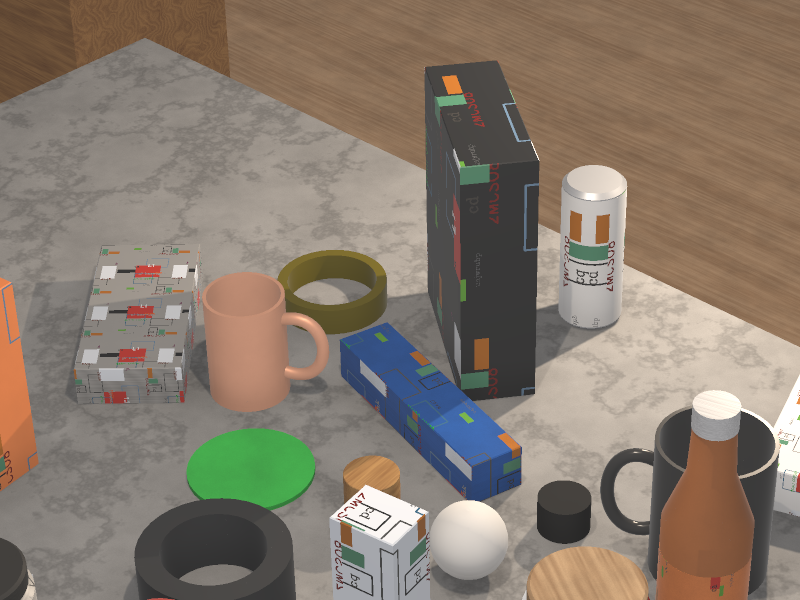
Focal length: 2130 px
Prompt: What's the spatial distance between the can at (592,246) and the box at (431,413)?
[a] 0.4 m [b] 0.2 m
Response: b

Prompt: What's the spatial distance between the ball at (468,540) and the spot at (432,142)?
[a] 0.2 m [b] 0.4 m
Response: b

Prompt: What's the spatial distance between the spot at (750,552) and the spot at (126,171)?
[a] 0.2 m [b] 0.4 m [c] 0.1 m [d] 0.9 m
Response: d

